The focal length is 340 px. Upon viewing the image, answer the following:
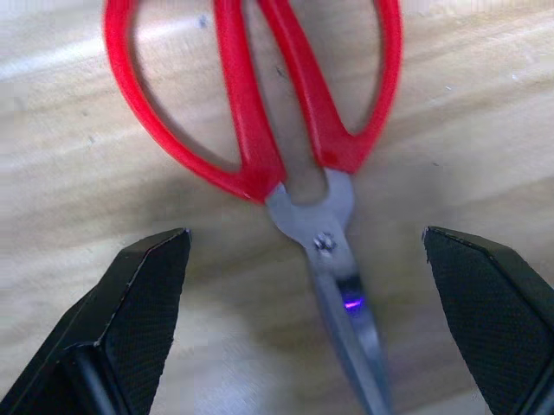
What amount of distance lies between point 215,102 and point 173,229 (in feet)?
0.134

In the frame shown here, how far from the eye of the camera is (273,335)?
104 mm

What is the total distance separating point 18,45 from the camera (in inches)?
3.99

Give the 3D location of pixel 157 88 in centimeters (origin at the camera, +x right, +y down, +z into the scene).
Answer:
(-3.6, -3.7, 10.3)

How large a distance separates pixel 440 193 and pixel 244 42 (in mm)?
77

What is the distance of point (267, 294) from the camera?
0.104 m

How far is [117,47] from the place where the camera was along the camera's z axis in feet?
0.319

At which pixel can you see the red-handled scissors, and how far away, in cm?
(257, 147), 10.2 cm

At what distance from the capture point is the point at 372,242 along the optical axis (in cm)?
10.5

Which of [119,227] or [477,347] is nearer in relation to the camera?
[477,347]

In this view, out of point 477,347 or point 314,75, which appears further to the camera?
point 314,75

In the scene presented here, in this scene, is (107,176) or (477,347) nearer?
(477,347)

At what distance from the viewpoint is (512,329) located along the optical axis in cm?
6.7

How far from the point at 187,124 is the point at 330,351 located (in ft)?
0.267

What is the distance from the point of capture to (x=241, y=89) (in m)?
0.101

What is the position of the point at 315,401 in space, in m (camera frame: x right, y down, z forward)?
(0.012, 0.059, 0.105)

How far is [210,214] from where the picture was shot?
0.342 ft

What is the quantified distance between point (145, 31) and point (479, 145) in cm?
11.1
